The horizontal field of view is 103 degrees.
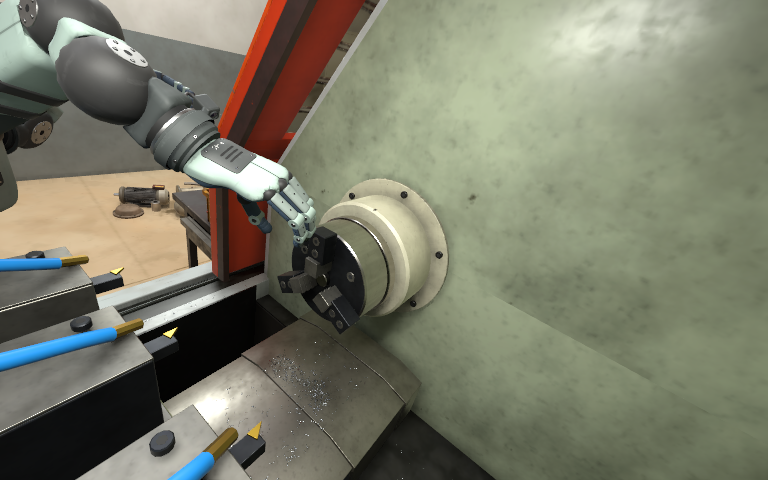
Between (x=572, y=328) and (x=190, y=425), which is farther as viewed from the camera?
(x=572, y=328)

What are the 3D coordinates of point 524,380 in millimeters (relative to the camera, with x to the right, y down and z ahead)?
(217, 217, 477)

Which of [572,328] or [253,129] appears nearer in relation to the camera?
[572,328]

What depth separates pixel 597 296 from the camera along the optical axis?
0.389 m

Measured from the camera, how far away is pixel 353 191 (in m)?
0.563

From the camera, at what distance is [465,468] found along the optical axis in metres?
0.566

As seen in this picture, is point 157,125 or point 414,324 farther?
point 414,324

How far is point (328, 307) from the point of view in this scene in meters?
0.415

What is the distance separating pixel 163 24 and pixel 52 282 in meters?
3.300

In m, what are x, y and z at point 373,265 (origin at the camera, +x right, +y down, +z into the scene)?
(-0.014, 0.035, 0.418)

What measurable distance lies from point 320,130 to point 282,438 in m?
0.513

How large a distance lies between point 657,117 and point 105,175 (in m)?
3.619

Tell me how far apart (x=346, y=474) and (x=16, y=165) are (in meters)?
3.326

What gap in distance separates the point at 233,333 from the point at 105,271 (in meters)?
1.489

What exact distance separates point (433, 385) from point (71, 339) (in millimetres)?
528

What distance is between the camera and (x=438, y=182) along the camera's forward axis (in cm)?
47.1

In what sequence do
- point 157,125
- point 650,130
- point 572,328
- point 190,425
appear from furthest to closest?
point 572,328 → point 650,130 → point 157,125 → point 190,425

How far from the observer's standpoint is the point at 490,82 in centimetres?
39.4

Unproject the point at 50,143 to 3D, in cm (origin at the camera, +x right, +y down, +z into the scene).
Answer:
(-254.2, -73.5, 235.1)

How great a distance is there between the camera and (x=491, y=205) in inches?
17.10

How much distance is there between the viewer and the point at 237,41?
3.078m

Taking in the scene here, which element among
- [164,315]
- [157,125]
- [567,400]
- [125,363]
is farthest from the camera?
[164,315]

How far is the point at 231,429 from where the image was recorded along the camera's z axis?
204 millimetres
